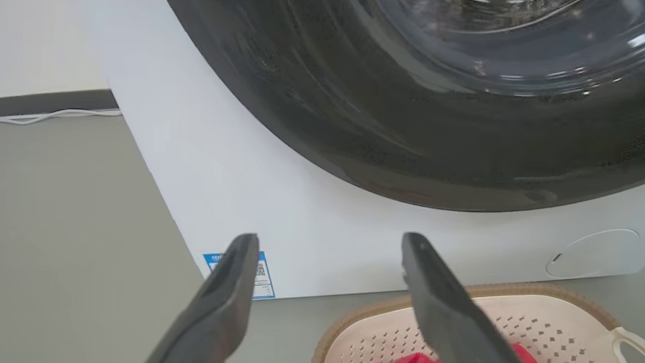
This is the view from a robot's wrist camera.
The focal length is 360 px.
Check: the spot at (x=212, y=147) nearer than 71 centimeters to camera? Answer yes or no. yes
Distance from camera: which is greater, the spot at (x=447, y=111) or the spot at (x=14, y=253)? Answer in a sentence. My answer is the spot at (x=14, y=253).
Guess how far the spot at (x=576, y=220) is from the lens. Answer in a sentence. It's about 38.4 centimeters away.
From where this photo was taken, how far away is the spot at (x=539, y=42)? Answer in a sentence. I'd say 26.4 centimeters.
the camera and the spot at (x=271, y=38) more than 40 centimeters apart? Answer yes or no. no
